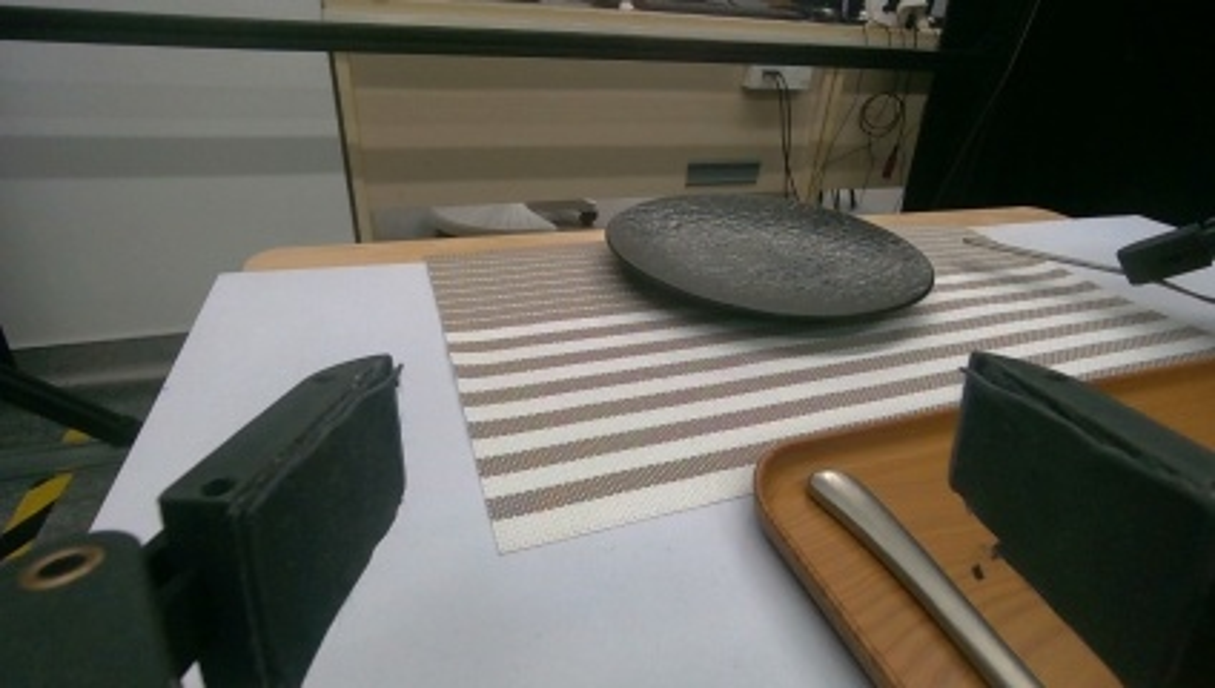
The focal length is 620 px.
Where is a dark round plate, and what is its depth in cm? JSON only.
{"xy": [760, 253], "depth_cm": 43.0}
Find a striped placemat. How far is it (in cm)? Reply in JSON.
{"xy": [634, 391], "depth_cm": 28.6}
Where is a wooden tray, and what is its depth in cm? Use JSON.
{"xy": [892, 451], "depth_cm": 25.4}
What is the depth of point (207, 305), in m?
0.335
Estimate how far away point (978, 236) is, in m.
0.518
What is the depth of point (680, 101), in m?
1.480
